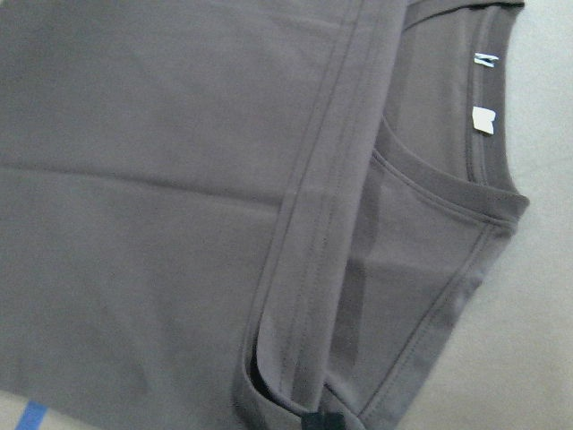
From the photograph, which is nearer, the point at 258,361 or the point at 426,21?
the point at 258,361

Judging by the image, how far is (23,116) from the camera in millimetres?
261

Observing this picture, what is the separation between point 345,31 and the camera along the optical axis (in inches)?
11.70

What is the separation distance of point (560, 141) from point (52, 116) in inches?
12.51

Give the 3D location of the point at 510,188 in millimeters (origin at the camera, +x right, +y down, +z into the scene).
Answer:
(128, -14, 238)

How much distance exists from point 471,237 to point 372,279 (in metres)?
0.06

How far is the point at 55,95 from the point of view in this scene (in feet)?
0.89

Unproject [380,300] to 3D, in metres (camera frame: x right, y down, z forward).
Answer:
(0.047, 0.044, 0.210)

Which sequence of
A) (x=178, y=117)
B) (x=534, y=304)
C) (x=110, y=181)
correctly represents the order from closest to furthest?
(x=534, y=304) < (x=110, y=181) < (x=178, y=117)

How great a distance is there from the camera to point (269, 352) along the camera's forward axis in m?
0.20

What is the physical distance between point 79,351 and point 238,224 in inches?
3.89

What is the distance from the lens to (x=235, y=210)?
0.23m

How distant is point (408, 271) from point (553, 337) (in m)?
0.07

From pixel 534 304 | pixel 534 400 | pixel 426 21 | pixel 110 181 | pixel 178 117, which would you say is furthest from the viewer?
pixel 426 21

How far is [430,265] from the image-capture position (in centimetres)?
21.8

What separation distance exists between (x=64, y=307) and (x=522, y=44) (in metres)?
0.34

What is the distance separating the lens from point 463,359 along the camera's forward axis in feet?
0.65

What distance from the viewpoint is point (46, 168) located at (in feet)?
0.80

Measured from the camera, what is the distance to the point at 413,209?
0.23 m

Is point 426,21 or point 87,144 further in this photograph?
point 426,21

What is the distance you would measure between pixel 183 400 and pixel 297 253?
0.290 ft

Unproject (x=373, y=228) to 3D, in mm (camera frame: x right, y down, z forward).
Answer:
(47, 8, 227)

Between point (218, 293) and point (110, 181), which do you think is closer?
point (218, 293)
